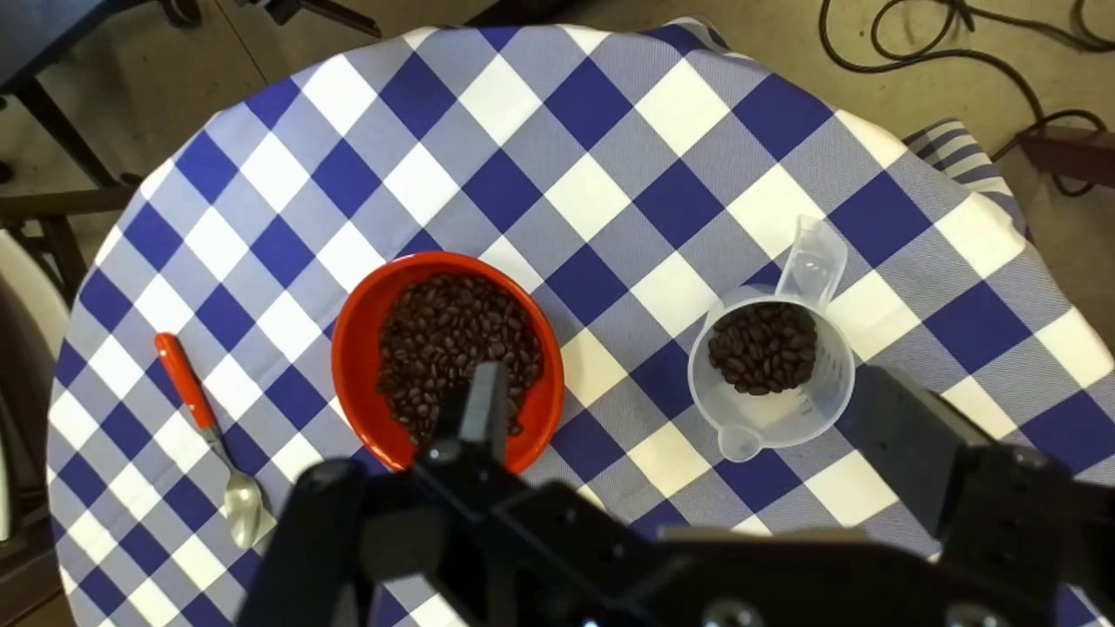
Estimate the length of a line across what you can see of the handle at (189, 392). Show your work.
Actual size ≈ 9.0 cm
Edge pixels: (161, 333), (206, 428)
Size in the image = √((206 - 161)² + (428 - 333)²) = 105 px
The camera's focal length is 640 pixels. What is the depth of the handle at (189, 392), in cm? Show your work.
Distance from the camera = focal length · actual size / size in the image = 640 · 9.0 / 105 = 54.9 cm
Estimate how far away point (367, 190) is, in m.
0.474
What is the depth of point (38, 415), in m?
1.032
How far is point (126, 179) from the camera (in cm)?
144.1
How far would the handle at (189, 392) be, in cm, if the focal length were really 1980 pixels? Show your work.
Distance from the camera = focal length · actual size / size in the image = 1980 · 9.0 / 105 = 169.7 cm
